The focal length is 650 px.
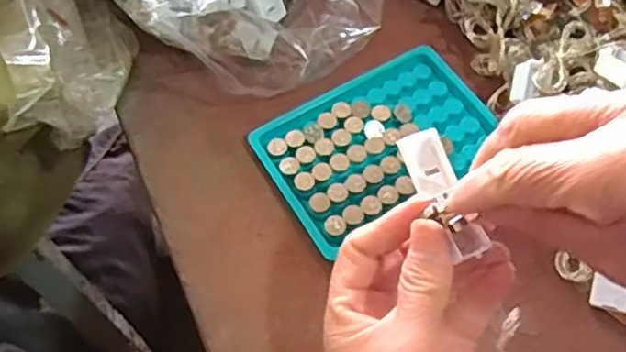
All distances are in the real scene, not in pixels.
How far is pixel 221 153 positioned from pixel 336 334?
15.3 cm

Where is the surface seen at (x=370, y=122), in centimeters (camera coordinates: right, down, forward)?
(3.4, -3.2, 38.1)

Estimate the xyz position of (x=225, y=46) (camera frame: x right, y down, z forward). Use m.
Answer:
(-0.054, -0.080, 0.398)

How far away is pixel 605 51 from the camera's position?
0.35 meters

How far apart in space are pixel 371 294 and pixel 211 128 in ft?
0.54

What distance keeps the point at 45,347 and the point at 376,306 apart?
641 mm

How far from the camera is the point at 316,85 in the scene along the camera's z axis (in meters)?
0.41

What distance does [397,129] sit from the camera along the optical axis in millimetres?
376

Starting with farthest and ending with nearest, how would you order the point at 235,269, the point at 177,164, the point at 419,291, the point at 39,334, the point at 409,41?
the point at 39,334
the point at 409,41
the point at 177,164
the point at 235,269
the point at 419,291

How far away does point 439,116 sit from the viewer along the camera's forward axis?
38.6 cm

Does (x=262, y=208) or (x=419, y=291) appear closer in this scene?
(x=419, y=291)

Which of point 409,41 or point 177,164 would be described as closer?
point 177,164

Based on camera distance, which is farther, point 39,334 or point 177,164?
point 39,334

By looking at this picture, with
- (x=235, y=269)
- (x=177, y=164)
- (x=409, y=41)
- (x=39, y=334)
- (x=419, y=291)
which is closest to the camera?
(x=419, y=291)

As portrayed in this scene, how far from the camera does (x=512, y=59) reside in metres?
0.38

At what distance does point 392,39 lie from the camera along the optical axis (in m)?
0.43

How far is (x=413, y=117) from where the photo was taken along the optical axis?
0.39 meters

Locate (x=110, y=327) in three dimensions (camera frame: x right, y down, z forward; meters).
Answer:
(-0.221, 0.166, 0.706)

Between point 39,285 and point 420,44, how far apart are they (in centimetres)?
39.0

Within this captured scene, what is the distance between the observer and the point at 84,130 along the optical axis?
15.47 inches

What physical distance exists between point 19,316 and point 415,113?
0.59m

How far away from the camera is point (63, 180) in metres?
0.48
